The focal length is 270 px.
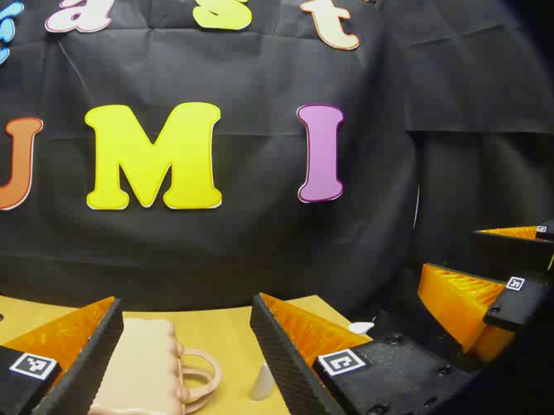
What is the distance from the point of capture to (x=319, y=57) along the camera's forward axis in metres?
0.70

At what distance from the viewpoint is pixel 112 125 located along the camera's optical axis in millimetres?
504

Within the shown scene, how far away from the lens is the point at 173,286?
0.62 meters

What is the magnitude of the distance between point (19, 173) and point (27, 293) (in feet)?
1.31

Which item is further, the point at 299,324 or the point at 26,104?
the point at 26,104

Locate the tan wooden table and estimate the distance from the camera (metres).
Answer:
(234, 337), 0.584 metres

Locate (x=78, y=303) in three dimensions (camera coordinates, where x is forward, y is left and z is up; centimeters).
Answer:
(52.3, 50.3, -31.7)

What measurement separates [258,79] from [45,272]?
833 mm

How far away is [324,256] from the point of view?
78.2 centimetres

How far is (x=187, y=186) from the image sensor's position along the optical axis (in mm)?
585

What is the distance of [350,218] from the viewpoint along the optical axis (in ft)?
2.61

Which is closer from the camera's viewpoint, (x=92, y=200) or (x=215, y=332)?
(x=92, y=200)

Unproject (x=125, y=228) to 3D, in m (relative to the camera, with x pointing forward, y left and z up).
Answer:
(0.546, 0.350, -0.064)

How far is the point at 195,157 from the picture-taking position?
1.922 ft

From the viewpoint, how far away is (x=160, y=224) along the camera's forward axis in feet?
1.89

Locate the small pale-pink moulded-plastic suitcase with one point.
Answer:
(139, 378)

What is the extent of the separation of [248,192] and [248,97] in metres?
0.28

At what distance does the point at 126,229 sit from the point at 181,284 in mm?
214

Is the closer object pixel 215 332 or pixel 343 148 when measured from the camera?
pixel 215 332
